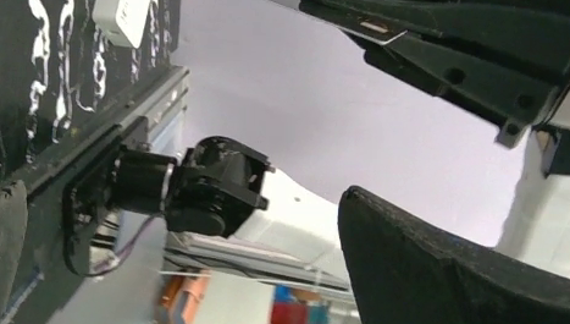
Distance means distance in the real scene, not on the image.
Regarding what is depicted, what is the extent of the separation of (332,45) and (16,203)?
2.110ft

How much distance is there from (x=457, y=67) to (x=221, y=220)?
27.2cm

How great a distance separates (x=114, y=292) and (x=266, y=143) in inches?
12.69

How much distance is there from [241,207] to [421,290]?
0.38 m

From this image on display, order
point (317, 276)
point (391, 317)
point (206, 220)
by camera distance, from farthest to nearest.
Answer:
point (317, 276) > point (206, 220) > point (391, 317)

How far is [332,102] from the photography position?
30.35 inches

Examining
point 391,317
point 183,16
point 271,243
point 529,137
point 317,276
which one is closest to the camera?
point 391,317

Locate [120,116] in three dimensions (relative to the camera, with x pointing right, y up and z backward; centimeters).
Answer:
(-16.9, 4.6, -52.2)

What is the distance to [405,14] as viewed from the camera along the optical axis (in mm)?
255

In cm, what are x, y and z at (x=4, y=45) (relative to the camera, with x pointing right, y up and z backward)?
(-16.8, 7.0, -29.0)

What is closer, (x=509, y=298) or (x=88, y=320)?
(x=509, y=298)

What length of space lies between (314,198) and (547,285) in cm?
43.8

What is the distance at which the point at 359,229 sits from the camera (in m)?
0.14

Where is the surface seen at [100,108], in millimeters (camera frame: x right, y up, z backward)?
(-170, 49, -467)

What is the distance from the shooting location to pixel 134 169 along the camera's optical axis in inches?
19.45

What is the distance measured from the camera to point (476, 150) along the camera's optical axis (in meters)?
0.78

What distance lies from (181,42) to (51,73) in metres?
0.41

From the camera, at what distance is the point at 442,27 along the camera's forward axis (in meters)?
0.26

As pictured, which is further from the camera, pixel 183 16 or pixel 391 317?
pixel 183 16

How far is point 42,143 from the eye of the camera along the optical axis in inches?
14.24

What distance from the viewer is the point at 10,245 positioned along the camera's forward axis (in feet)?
0.42

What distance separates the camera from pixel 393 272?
0.387ft

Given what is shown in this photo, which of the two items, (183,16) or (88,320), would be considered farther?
(183,16)
